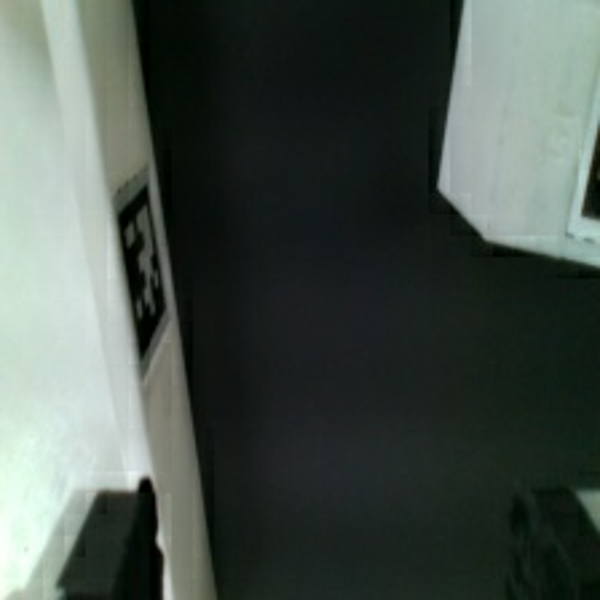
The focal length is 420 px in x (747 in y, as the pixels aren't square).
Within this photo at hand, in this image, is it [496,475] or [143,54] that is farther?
[496,475]

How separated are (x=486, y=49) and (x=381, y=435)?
0.069 m

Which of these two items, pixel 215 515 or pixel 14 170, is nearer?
pixel 14 170

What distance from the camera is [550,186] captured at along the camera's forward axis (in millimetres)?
95

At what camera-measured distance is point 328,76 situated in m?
0.113

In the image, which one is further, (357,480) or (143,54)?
(357,480)

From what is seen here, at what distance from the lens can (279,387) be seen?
12.7 centimetres

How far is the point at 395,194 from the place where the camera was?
118 millimetres

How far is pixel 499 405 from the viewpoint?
13.4 cm

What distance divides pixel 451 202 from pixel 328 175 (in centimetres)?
3.5

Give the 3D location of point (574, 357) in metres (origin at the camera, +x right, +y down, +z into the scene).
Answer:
(0.084, 0.011, 0.132)

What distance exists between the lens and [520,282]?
126 millimetres

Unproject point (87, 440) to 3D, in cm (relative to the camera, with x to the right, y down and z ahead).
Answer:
(-6.5, 2.4, 12.6)

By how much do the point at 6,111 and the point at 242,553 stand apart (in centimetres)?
9.7

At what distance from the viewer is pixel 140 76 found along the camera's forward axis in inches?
4.36

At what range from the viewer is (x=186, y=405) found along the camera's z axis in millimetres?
127

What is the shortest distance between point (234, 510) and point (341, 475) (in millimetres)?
35

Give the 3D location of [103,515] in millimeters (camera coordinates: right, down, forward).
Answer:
(-36, 22, 76)

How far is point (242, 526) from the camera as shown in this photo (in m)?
0.136

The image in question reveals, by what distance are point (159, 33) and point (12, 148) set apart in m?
0.041

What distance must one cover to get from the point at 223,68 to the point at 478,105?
0.214ft
